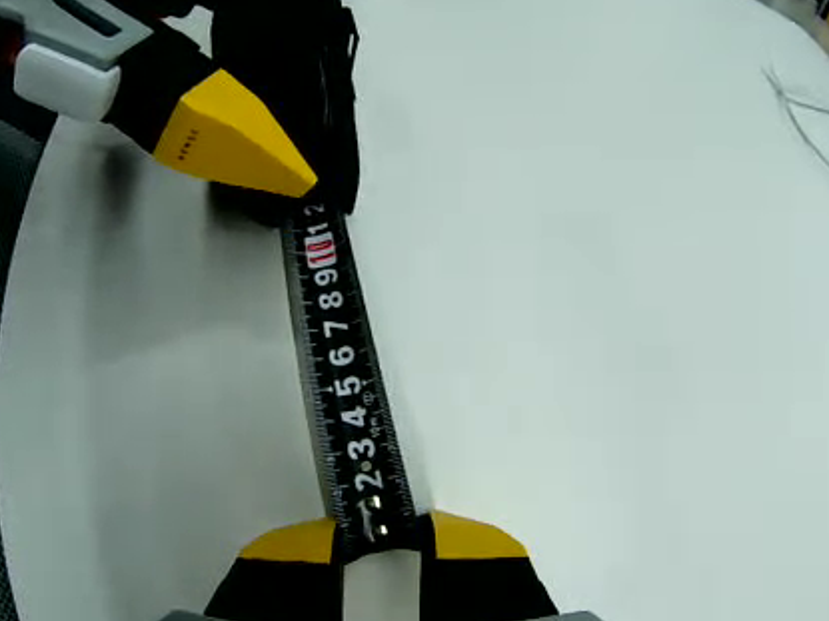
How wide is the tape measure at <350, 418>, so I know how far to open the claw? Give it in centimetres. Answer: Around 2.1cm.
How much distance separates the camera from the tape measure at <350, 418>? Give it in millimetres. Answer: Around 114mm.
